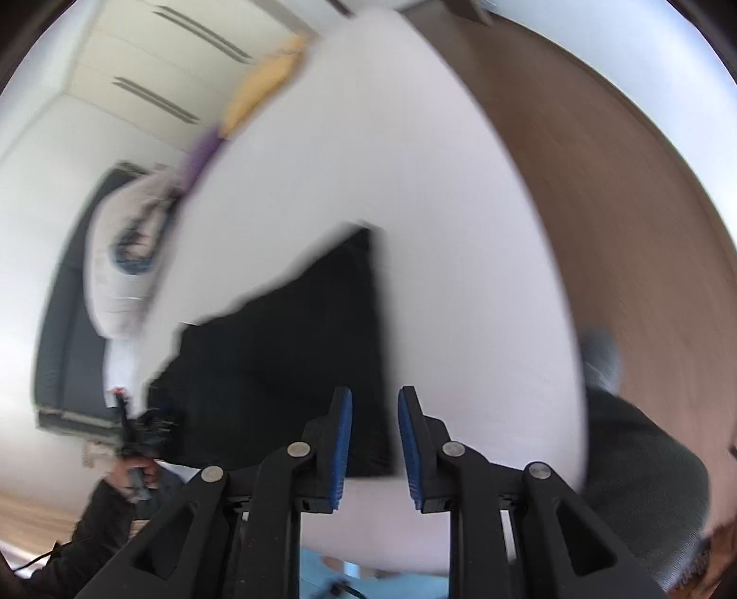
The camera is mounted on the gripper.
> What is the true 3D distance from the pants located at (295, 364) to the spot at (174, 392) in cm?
37.1 cm
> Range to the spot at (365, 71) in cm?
44.7 cm
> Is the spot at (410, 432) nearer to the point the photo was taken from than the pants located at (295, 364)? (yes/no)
Yes
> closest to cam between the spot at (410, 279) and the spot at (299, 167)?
The spot at (410, 279)
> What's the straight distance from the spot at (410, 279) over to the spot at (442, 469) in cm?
17.0 cm
